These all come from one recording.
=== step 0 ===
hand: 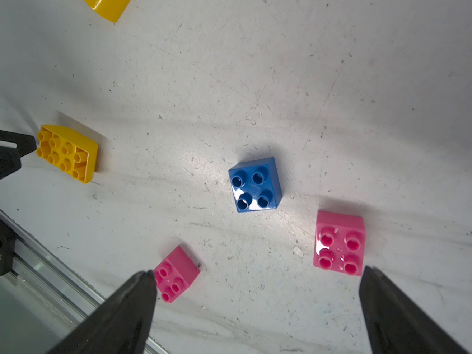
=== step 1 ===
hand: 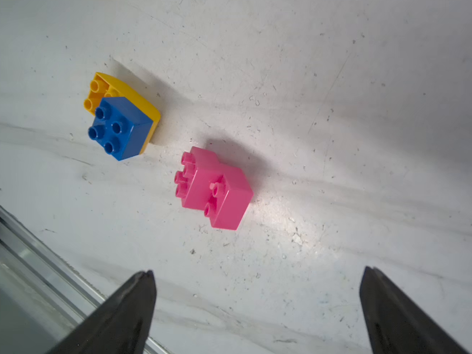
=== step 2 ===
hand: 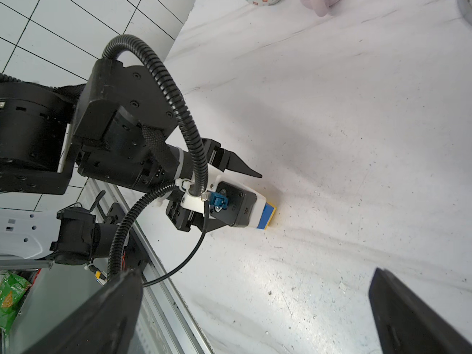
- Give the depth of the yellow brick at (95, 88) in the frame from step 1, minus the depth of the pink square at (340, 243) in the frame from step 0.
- 30 millimetres
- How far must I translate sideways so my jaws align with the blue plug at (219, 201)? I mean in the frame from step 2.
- 34 millimetres left
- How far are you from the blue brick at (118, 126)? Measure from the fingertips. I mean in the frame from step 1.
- 137 millimetres
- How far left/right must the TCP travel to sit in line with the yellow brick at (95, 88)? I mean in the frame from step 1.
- 129 millimetres left
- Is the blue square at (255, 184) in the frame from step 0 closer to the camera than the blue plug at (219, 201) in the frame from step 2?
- yes
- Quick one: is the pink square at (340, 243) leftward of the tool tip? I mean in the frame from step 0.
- no
